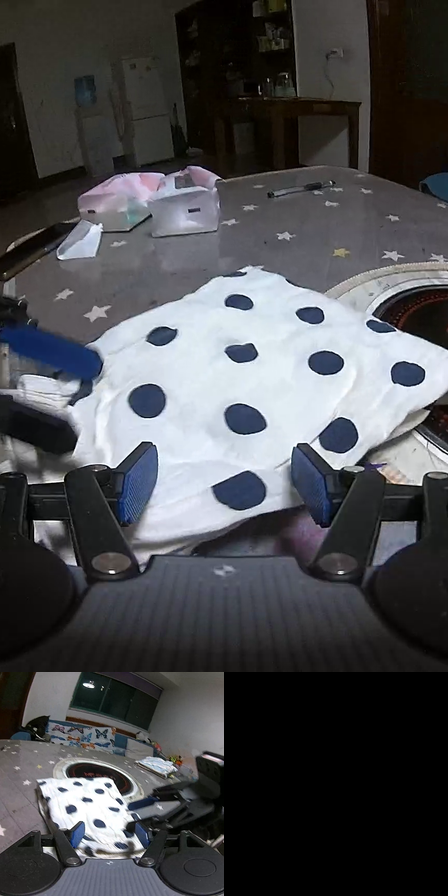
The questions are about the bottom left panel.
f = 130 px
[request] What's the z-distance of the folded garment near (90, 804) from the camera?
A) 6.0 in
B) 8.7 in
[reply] B
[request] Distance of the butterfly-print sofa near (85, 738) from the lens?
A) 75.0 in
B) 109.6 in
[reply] A
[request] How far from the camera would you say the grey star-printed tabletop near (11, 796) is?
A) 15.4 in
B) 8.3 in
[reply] B
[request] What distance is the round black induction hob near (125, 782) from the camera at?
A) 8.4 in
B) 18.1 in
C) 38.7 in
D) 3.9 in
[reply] B
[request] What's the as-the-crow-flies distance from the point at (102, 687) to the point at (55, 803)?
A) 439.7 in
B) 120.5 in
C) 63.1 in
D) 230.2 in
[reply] B
